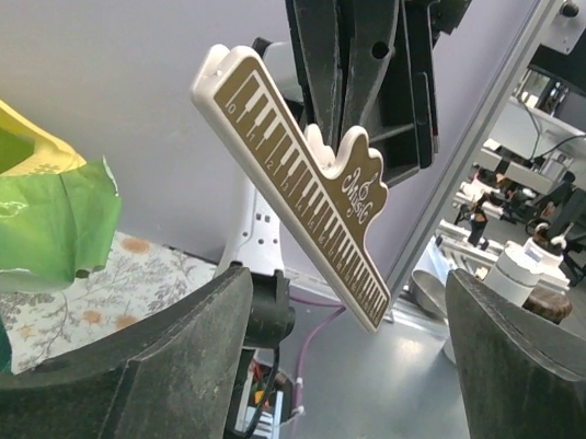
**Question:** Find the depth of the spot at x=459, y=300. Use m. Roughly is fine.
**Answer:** 0.13

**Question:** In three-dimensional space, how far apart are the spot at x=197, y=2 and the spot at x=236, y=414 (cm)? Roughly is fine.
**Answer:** 56

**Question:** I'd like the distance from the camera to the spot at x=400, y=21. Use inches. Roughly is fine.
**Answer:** 9

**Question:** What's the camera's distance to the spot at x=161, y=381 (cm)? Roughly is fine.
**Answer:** 9

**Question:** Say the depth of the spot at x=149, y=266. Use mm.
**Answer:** 708

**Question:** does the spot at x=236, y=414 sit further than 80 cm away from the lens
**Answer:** No

